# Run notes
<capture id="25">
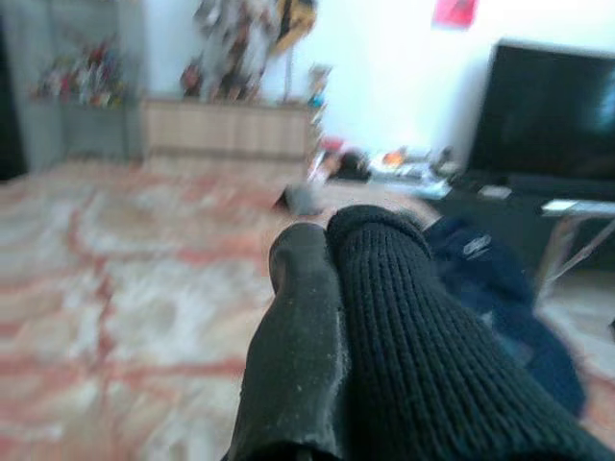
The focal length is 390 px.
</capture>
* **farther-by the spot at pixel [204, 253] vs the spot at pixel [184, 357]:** 6.9 inches
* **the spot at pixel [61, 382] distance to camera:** 9.9 inches
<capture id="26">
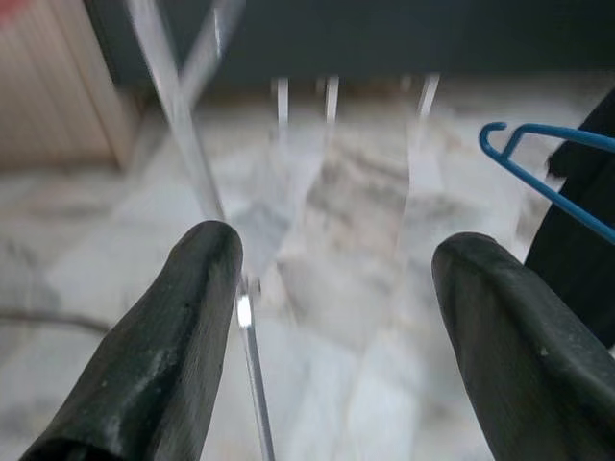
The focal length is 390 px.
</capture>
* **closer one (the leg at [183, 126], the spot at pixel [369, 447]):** the leg at [183, 126]
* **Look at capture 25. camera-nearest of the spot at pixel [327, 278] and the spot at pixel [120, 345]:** the spot at pixel [327, 278]
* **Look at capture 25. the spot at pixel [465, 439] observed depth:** 2.5 inches
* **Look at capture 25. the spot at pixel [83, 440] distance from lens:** 8.4 inches
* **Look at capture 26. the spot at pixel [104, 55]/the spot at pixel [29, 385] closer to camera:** the spot at pixel [29, 385]
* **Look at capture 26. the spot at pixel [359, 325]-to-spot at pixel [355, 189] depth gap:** 12.4 inches
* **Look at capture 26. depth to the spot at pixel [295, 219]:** 43.9 inches
